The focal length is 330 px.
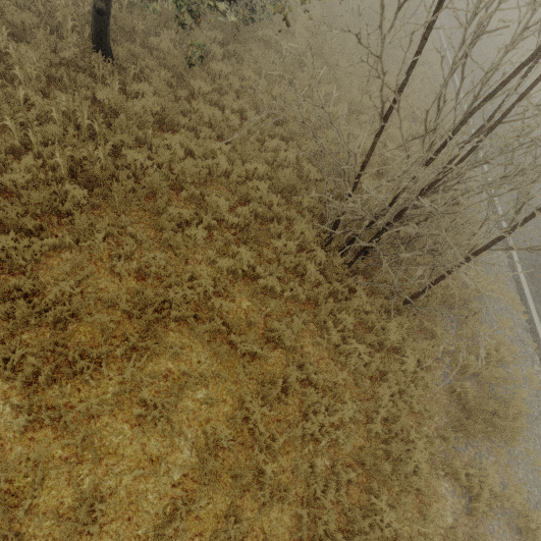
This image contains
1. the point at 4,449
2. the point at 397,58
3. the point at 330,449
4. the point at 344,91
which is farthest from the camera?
the point at 397,58

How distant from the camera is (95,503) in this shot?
412 cm

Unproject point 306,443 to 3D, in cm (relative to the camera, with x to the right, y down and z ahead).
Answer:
(62, 305, 556)

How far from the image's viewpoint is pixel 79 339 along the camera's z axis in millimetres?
5085

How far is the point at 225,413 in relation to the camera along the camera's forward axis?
5401 mm

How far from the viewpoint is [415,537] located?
17.8 ft

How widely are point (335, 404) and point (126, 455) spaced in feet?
12.6

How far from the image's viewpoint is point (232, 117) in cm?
940

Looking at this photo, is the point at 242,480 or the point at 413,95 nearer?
the point at 242,480

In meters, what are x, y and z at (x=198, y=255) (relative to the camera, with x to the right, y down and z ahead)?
(-1.55, -0.30, 6.91)

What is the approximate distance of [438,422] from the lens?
6.81 m

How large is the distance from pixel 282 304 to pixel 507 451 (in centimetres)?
575

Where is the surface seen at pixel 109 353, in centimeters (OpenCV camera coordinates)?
(-267, 138, 522)

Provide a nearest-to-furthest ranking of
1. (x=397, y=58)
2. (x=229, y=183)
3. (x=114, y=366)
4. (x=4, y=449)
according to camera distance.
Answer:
(x=4, y=449), (x=114, y=366), (x=229, y=183), (x=397, y=58)

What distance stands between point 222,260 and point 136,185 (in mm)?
2510

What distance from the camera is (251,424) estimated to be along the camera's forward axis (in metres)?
5.27

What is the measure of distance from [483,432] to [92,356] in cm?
794

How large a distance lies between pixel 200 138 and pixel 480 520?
995cm

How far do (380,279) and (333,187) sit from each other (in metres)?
3.10

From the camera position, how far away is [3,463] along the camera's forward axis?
4.02 meters

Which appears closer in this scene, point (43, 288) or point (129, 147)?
point (43, 288)

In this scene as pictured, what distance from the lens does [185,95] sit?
9.32 meters

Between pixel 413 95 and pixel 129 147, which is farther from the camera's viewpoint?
pixel 413 95
